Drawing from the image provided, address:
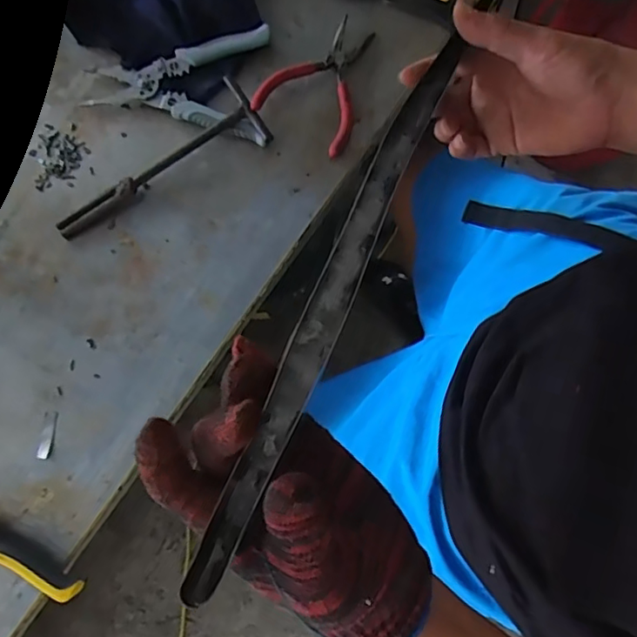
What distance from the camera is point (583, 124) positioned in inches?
15.52

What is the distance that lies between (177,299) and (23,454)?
19.6cm

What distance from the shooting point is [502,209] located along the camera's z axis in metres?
0.564

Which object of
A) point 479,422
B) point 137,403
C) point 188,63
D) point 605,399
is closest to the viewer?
point 605,399

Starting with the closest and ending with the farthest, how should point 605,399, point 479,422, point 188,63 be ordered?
point 605,399 < point 479,422 < point 188,63

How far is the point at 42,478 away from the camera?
50.4 centimetres

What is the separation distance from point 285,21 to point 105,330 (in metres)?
0.374

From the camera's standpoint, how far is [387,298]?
49.84 inches

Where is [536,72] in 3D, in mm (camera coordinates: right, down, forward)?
(145, -164, 375)

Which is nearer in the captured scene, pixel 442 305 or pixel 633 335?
pixel 633 335

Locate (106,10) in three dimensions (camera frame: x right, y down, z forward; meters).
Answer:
(-0.221, -0.321, 0.587)

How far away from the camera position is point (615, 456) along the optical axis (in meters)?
0.317

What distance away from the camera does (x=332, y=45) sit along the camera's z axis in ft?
1.895

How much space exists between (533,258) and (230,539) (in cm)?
37.5

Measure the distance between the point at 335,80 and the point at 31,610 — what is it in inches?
22.20

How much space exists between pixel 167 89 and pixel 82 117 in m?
0.093

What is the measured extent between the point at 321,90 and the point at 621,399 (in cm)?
41.1

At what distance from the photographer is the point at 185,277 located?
537 mm

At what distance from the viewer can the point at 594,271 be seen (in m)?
0.415

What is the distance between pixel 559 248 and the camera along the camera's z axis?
49.6cm

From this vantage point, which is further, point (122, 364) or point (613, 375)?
point (122, 364)

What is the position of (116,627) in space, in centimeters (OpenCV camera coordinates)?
(-41.2, 63.0, 114.4)

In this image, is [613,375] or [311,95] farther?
[311,95]
